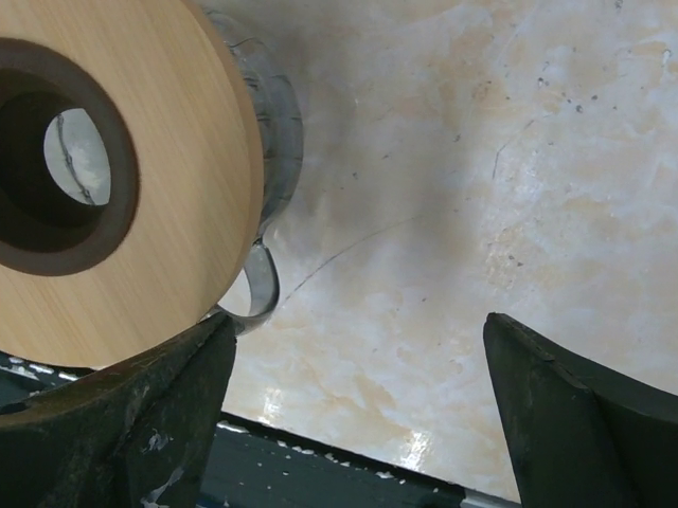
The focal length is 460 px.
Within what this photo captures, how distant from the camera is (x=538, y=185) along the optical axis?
0.208 metres

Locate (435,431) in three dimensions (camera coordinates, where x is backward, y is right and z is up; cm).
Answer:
(-25.7, 5.6, -10.1)

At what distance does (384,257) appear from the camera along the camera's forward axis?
23.1 centimetres

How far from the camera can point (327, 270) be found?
0.781 ft

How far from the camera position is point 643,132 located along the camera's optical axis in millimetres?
194

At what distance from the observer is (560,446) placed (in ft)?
0.292

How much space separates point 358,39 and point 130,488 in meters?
0.187

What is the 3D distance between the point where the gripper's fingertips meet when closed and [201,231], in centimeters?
5.7

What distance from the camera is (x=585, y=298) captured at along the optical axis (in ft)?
0.722

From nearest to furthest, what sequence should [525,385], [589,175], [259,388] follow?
1. [525,385]
2. [589,175]
3. [259,388]

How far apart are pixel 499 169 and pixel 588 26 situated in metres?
0.069

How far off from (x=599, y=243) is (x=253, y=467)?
0.764ft

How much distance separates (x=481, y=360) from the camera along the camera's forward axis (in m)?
0.239

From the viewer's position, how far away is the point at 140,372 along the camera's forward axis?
95 mm

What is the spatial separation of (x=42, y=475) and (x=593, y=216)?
0.725 feet

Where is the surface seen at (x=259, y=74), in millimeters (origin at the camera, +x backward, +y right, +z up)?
(-212, -36, 82)

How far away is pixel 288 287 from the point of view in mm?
244

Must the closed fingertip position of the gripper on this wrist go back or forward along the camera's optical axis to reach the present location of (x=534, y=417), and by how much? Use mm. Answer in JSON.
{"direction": "back", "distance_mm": 46}

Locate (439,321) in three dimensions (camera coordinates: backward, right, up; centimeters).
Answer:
(-23.7, 5.3, -3.5)

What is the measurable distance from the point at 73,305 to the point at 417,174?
0.486ft

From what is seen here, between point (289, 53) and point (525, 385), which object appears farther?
point (289, 53)

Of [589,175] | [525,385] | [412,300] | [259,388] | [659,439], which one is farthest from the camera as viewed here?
[259,388]

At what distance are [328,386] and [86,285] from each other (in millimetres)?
155

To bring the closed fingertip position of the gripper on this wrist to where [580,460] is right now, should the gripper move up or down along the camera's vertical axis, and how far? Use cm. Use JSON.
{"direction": "down", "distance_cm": 1.7}

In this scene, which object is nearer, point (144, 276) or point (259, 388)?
point (144, 276)

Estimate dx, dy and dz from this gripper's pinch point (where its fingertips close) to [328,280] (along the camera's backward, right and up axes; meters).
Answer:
(-0.091, -0.012, 0.007)
